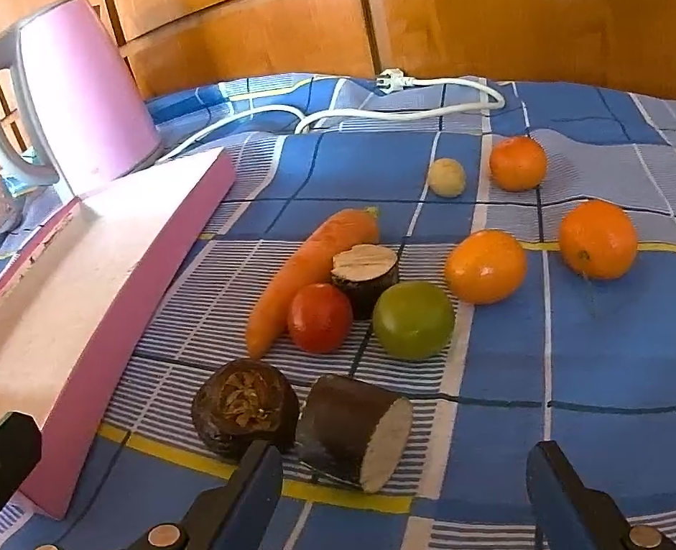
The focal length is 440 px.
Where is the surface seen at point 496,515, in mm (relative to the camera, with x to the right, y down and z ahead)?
(49, 76, 118)

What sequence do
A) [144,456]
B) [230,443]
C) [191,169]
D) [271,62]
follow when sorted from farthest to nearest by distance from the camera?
1. [271,62]
2. [191,169]
3. [144,456]
4. [230,443]

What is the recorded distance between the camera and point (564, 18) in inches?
15.42

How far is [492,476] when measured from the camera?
0.130 m

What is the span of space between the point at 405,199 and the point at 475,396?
0.167 metres

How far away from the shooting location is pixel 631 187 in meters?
0.255

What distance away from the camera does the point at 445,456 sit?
5.54 inches

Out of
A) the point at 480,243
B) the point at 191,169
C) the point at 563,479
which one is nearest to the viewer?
the point at 563,479

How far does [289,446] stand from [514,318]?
0.112 metres

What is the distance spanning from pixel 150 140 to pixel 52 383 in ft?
1.120

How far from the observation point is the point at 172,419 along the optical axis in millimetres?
181

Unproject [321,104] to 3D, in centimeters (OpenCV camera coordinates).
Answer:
(-2.3, -19.6, 48.3)

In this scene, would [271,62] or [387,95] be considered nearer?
[387,95]

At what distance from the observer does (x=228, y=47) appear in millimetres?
533

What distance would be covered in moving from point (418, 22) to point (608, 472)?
49.6 centimetres

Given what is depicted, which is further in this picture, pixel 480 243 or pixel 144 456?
pixel 480 243

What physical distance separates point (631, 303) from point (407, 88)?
0.392 meters

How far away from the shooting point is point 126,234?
0.343 m

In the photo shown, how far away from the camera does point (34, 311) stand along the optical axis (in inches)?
11.49

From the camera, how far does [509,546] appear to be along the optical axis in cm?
10.8

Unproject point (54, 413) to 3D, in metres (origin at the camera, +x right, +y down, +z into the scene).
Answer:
(-0.124, 0.054, 0.155)

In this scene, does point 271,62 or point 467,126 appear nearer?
point 467,126

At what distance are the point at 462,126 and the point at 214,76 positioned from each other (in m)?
0.379
